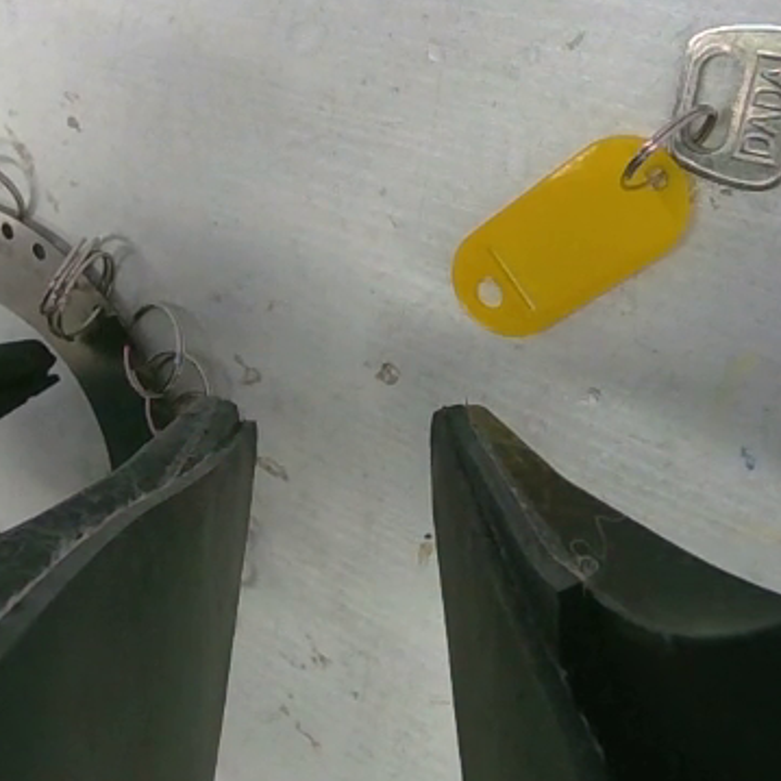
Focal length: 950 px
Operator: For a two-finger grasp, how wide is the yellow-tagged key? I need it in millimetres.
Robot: It measures about 22 millimetres.
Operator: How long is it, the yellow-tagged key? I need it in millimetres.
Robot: I'd guess 48 millimetres.
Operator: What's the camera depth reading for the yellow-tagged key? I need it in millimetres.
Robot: Looks like 163 millimetres.
